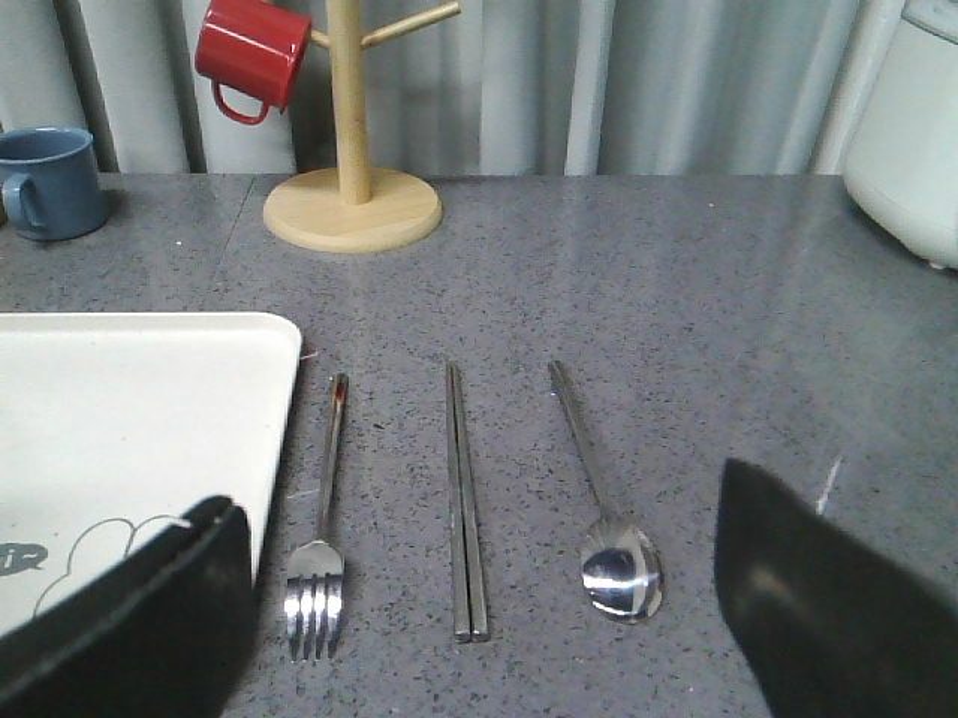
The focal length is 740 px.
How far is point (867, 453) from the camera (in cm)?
41.2
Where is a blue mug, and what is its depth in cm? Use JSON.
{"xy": [45, 180], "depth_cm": 54.2}
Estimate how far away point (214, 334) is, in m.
0.475
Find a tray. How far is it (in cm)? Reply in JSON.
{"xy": [135, 404], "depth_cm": 42.0}
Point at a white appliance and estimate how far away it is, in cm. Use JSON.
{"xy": [915, 118], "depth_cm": 56.2}
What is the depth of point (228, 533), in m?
0.103
